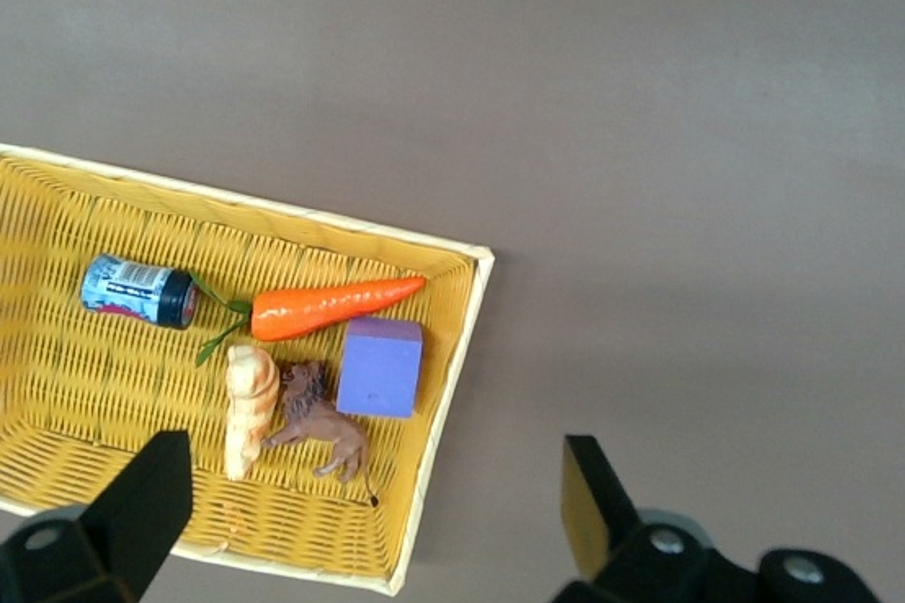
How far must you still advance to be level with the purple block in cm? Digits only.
31.4

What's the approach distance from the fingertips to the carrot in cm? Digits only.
34.6

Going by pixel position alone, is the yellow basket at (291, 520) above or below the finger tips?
below

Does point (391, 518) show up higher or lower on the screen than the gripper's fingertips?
lower

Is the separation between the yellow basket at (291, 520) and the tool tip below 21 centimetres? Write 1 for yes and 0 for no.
0

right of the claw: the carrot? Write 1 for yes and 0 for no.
0

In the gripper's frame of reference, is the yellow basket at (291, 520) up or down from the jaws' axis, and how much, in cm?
down 23.9

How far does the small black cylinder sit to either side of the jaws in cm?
left 20.7

